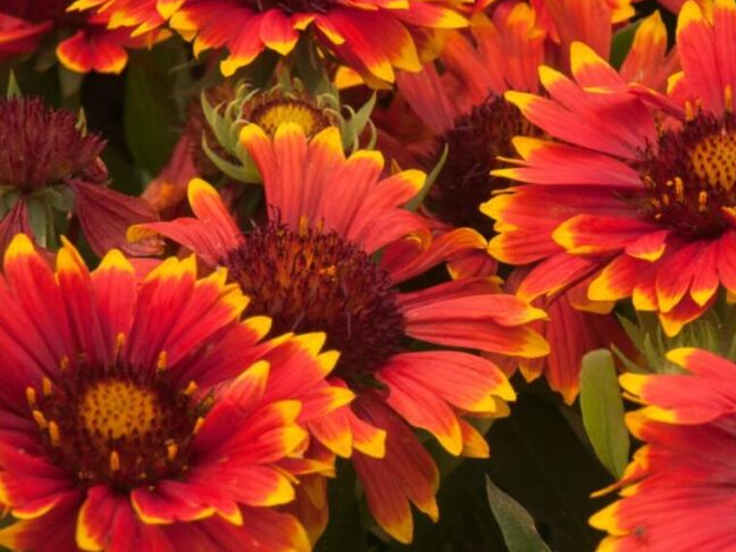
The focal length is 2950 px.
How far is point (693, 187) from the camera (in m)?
0.49
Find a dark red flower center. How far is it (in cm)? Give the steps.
Position in the image: (323, 292)
Edges: (245, 236), (399, 351)
Size in the image = sqrt((399 - 245)^2 + (351 - 236)^2) = 192 px
Actual size ≈ 3.2 cm
Distance = focal length * actual size / size in the image = 2950 * 3.2 / 192 = 49.2 cm
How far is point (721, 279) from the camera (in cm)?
47.0
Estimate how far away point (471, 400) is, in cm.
47.3
